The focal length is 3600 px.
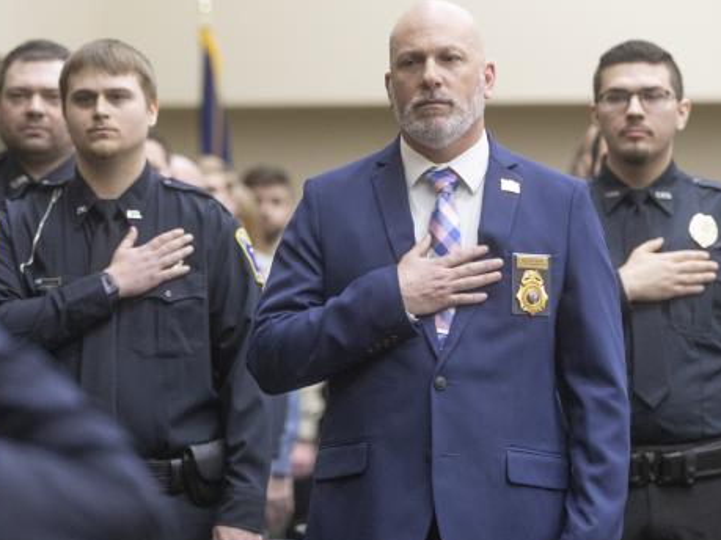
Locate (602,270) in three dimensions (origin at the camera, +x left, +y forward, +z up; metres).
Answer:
(-0.41, 6.17, 0.00)

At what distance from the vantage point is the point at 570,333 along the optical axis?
240 inches

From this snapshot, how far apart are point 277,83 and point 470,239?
1169 centimetres

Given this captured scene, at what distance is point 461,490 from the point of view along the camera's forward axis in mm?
5867

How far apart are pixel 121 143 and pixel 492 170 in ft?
3.93

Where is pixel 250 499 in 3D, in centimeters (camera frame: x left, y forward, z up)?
(21, 703, -45)

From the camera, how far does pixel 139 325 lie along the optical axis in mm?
7055

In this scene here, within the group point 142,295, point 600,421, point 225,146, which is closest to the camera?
point 600,421

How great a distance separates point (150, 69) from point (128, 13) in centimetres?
1039

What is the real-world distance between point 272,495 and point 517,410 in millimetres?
4836

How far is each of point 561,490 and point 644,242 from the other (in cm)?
197

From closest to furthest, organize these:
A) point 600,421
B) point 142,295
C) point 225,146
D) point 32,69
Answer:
point 600,421, point 142,295, point 32,69, point 225,146

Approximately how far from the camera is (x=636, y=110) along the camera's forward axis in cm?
801

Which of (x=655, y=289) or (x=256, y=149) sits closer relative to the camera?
(x=655, y=289)

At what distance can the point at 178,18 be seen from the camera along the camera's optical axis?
58.4ft

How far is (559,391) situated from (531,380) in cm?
19

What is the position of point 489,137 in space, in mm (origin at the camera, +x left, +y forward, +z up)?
(-235, 6580, 242)

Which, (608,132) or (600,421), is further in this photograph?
(608,132)

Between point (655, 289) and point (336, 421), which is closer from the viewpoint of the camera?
point (336, 421)

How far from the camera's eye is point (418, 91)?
6311mm

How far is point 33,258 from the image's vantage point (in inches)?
287

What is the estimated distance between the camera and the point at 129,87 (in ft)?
24.2

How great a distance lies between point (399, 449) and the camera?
236 inches
